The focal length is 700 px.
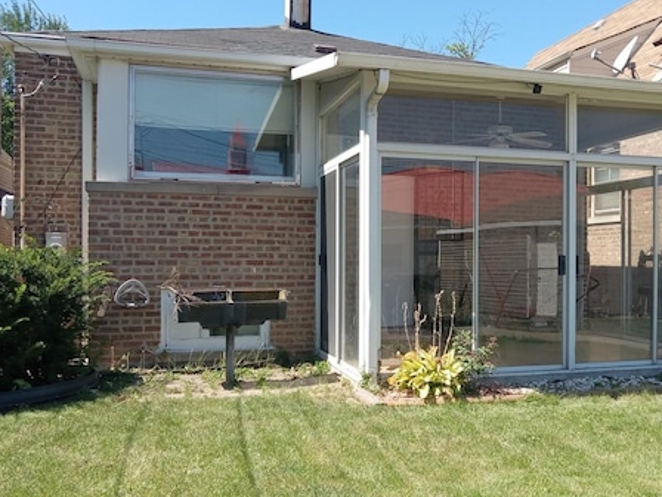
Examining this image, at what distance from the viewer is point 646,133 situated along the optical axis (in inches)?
302

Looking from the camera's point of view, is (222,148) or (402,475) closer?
(402,475)

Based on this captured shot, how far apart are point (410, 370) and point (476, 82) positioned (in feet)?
9.76

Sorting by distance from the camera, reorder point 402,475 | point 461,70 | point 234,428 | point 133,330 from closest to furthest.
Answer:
point 402,475 < point 234,428 < point 461,70 < point 133,330

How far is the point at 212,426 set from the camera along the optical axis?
5532 millimetres

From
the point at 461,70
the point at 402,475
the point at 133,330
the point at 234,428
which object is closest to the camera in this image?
the point at 402,475

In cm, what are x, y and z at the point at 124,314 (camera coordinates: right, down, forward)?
(-228, 73, 802)

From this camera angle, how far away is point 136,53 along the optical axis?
786 cm

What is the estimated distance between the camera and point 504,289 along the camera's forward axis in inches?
284

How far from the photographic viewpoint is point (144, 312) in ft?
26.4

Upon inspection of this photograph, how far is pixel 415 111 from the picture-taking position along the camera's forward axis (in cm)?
701

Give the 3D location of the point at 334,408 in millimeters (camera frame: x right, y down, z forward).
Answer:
(35, 1386, 6083)

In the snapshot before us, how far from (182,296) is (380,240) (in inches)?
86.3

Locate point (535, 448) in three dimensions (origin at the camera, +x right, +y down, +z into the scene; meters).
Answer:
(1.45, 1.42, 4.89)

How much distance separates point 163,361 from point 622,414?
4.91 meters

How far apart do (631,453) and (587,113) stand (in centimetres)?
407

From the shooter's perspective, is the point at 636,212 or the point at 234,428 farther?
the point at 636,212

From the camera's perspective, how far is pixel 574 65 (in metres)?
14.2

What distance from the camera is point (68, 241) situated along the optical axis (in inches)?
349

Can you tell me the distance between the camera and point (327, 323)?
27.0ft

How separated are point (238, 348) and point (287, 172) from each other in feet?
7.14

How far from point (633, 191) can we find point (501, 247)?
5.97ft

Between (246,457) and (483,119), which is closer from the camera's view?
(246,457)
